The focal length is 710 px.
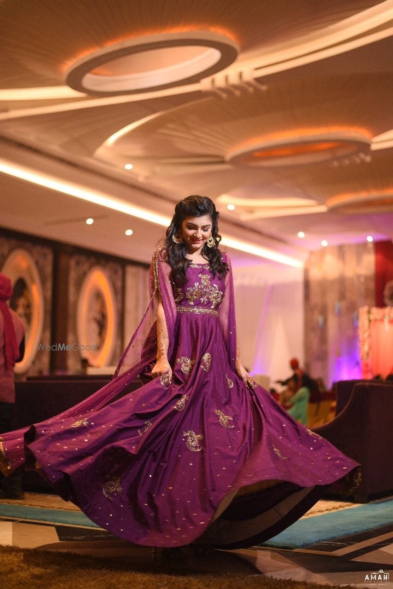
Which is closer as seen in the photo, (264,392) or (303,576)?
(303,576)

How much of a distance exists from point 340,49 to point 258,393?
175 inches

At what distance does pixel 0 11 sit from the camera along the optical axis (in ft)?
19.0

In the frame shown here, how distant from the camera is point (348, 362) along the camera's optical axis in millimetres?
15984

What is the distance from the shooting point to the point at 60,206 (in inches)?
434

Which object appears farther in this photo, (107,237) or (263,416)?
(107,237)

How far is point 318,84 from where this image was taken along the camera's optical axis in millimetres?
7590

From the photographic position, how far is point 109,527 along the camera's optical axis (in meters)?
2.66

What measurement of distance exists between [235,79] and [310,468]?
5250mm

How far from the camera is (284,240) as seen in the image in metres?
15.9

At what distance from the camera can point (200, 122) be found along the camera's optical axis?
8742 mm

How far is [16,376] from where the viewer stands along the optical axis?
11.9 m

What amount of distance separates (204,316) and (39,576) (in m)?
1.33

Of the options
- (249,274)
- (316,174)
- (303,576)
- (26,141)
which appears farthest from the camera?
(249,274)

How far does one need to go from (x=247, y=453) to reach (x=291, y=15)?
4470 mm

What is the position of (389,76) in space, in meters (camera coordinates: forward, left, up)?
(7.44, -2.01, 2.27)

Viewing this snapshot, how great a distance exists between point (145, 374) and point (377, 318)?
12996mm

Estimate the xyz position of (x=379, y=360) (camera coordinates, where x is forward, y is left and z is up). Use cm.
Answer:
(1535, -393, -143)

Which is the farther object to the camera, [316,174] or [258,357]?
[258,357]

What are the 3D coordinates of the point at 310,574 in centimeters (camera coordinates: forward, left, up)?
(272, -44, -107)

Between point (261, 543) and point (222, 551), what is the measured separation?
0.23m

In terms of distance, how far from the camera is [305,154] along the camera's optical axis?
9672 mm

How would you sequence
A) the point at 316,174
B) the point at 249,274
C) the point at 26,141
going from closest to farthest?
the point at 26,141, the point at 316,174, the point at 249,274
